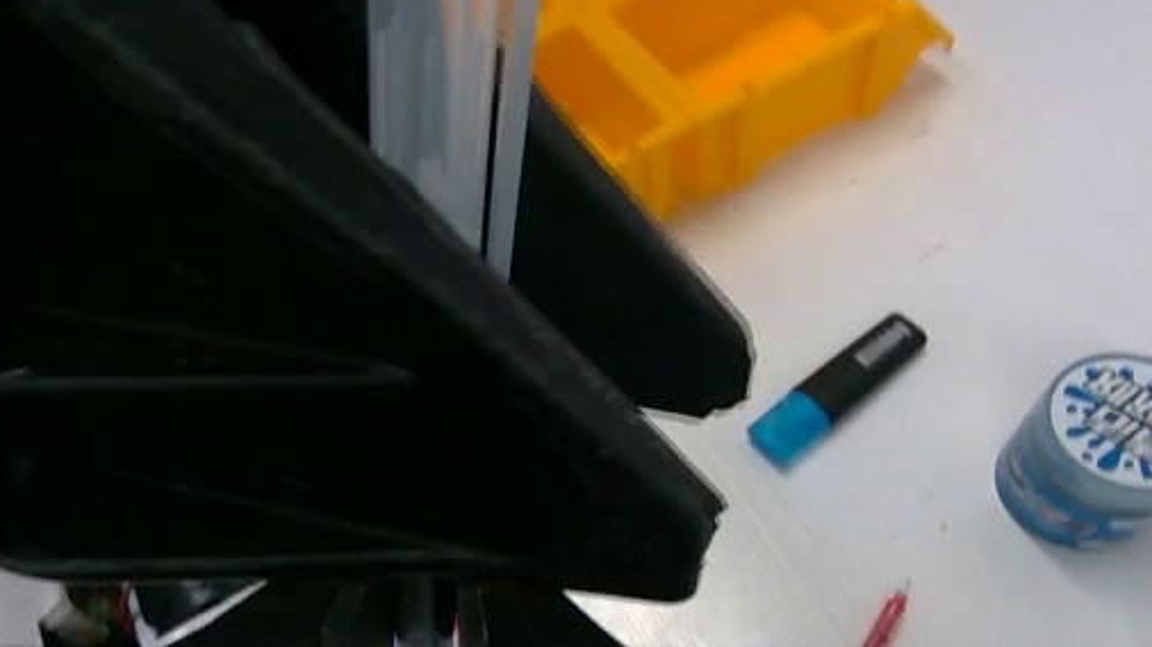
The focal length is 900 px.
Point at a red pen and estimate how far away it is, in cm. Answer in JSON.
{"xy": [893, 609], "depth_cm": 40.2}
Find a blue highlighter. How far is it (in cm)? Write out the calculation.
Position in the image: (797, 422)
Edge pixels: (760, 453), (914, 324)
Size in pixels = √((914 - 760)² + (453 - 324)²) = 201 px
Physical size ≈ 10.7 cm
Distance = focal length × physical size / size in pixels = 900 × 10.7 / 201 = 47.9 cm
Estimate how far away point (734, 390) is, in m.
0.114
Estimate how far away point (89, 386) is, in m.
0.088
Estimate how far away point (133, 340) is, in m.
0.087
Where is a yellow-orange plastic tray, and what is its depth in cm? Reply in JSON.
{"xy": [706, 30], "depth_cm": 57.5}
